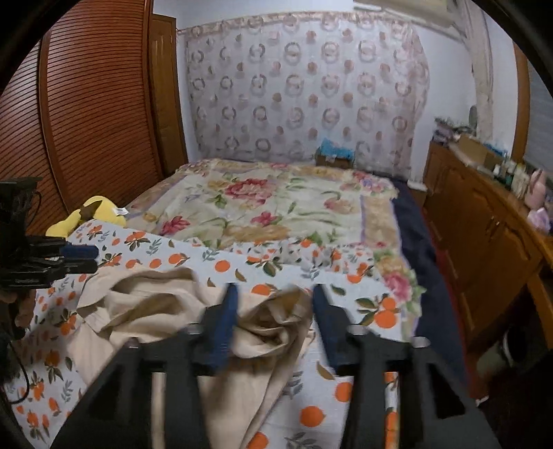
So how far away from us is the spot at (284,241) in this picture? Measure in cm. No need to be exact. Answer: 68
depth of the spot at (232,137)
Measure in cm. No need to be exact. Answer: 195
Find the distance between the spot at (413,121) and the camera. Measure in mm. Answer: 1374
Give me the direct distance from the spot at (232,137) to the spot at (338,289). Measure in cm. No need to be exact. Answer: 206
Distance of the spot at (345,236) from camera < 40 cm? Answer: No
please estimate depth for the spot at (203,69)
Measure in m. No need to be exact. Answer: 1.54
